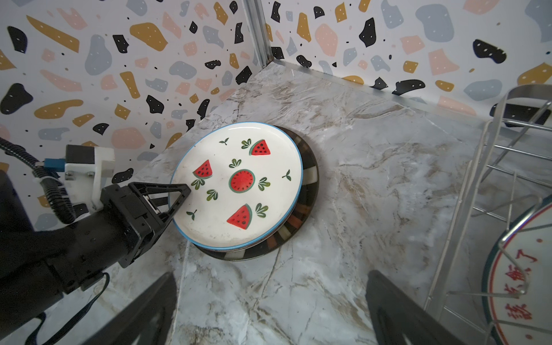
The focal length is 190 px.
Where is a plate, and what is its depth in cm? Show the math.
Pixel: (240, 169)
Edge pixels: (191, 189), (301, 182)
Size in pixels = √((301 - 191)² + (189 - 182)²) = 110 px
True size ≈ 17.0 cm
Distance = focal length × true size / size in pixels = 190 × 17.0 / 110 = 29.4 cm
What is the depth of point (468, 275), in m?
0.20
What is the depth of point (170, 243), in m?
0.30
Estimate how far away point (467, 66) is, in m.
0.29
